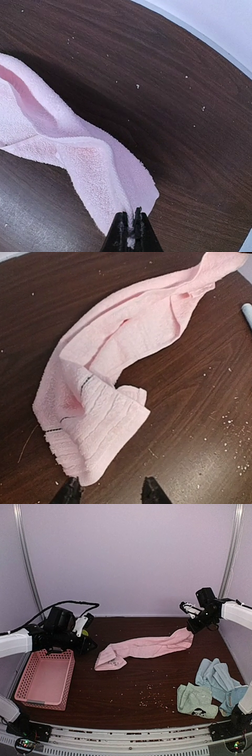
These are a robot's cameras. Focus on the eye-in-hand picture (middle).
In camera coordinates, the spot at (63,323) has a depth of 12.3 in.
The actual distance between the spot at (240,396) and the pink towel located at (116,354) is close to 9.5 in.
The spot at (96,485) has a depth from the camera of 9.1 in.
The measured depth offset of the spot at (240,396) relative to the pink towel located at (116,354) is 2.1 in.
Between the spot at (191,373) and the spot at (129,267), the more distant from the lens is the spot at (129,267).
